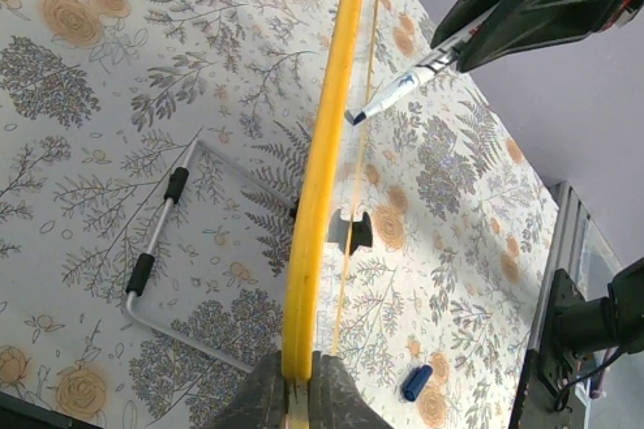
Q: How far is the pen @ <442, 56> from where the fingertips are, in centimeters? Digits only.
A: 17.5
